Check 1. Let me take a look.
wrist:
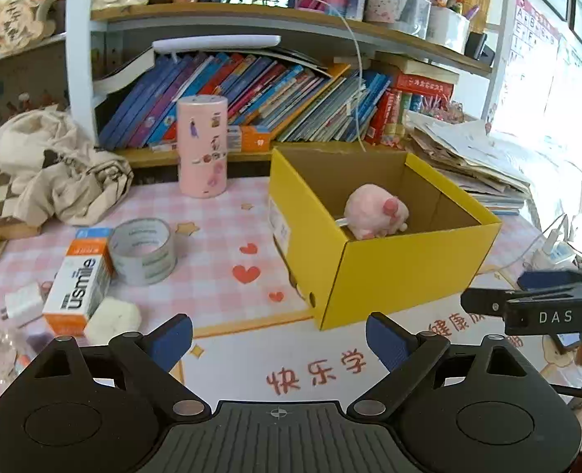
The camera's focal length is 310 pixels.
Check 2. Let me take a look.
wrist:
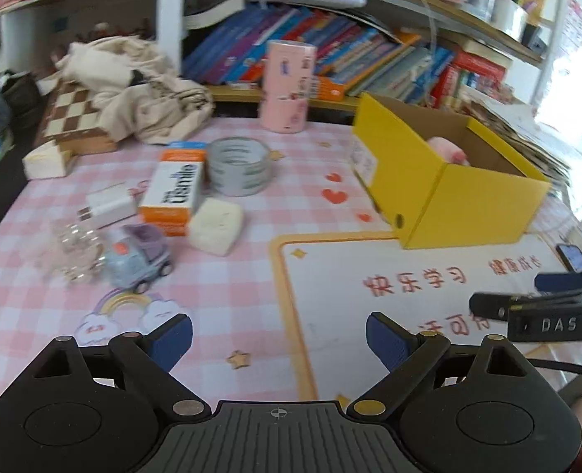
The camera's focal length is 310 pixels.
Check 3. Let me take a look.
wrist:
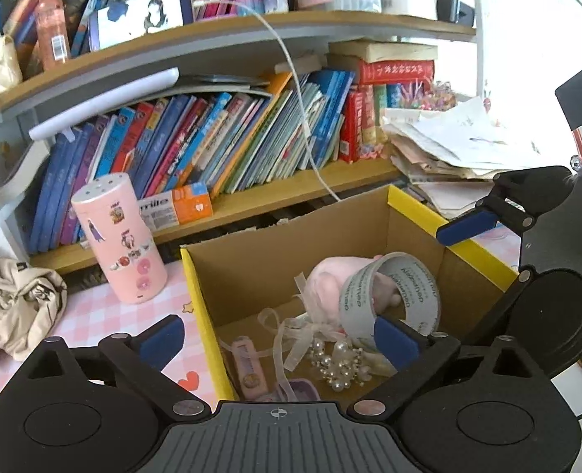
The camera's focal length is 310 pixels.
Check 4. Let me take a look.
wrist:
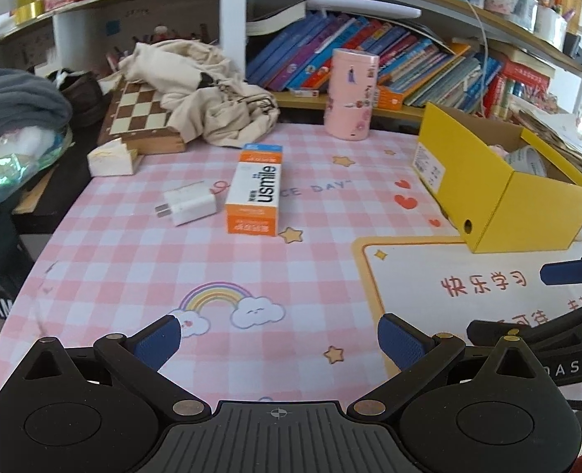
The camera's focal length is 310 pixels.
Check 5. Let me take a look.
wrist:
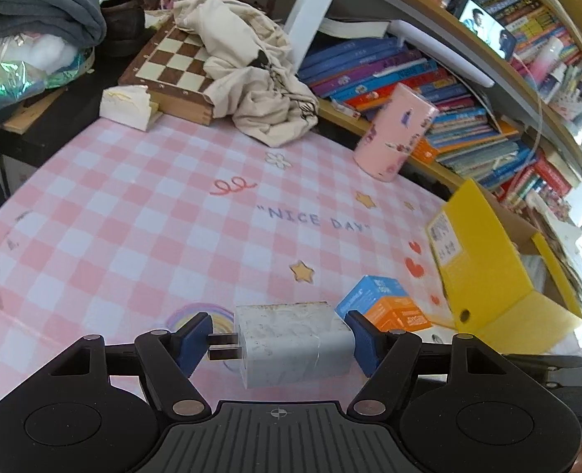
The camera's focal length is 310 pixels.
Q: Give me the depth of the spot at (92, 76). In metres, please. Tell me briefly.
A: Approximately 0.330 metres.
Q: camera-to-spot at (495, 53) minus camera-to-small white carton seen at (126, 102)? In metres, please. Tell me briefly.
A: Something like 0.088 metres.
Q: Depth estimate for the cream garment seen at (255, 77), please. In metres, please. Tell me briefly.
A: 0.396 metres from the camera.
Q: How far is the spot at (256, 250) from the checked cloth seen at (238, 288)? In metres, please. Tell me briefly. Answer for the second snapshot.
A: I get 0.053 metres.
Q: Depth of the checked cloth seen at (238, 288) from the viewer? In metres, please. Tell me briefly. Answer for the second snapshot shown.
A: Close to 0.275 metres.
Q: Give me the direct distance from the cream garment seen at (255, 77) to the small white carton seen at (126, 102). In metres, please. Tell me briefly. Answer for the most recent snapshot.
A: Around 0.180 metres, point to point.
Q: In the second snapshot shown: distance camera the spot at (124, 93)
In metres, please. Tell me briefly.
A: The depth is 0.381 metres.
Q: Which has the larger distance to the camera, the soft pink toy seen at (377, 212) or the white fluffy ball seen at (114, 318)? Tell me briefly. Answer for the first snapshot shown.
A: The more distant is the soft pink toy.
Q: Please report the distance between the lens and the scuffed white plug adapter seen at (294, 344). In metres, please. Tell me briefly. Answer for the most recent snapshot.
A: Close to 0.122 metres.
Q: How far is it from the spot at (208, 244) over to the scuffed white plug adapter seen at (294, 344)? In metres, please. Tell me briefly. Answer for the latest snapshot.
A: That's roughly 0.176 metres.
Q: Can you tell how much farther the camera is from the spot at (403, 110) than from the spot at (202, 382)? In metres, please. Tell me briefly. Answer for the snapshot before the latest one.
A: Close to 0.415 metres.
